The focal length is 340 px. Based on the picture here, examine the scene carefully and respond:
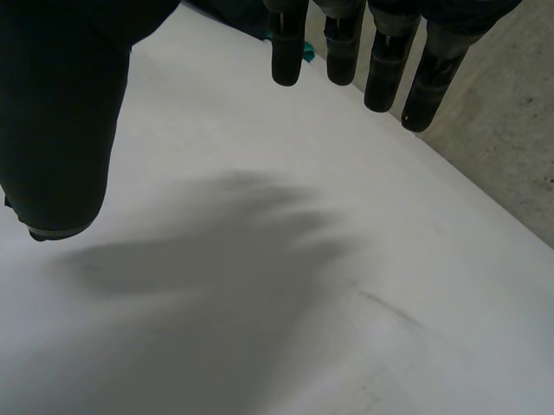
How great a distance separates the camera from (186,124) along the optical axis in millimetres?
235

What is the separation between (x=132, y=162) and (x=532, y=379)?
0.885 ft

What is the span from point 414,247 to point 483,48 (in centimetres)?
50.9

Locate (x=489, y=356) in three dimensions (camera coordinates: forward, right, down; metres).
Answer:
(0.205, 0.131, 0.093)

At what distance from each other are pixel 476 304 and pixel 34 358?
0.266 m

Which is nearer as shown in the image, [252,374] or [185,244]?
[252,374]

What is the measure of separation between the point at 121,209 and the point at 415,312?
0.561ft

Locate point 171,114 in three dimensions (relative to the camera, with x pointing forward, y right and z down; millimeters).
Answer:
(234, -70, -62)

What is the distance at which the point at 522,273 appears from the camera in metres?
0.355

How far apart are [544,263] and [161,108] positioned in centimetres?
49.6

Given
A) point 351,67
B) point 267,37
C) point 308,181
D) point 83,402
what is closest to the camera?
point 83,402

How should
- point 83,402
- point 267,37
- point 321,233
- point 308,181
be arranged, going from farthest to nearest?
1. point 267,37
2. point 308,181
3. point 321,233
4. point 83,402

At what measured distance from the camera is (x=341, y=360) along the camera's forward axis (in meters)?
0.146

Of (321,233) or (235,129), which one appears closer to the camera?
(321,233)

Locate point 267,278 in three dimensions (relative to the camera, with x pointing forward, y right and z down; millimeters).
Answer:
(162, -3, 35)

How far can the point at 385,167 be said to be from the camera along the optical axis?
389 mm

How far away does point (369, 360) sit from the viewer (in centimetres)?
15.4

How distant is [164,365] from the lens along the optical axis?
109mm

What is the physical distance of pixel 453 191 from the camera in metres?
0.473

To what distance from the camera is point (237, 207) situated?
0.633ft

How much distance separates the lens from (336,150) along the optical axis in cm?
34.5

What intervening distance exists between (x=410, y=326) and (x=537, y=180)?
0.512 meters

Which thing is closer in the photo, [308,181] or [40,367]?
[40,367]
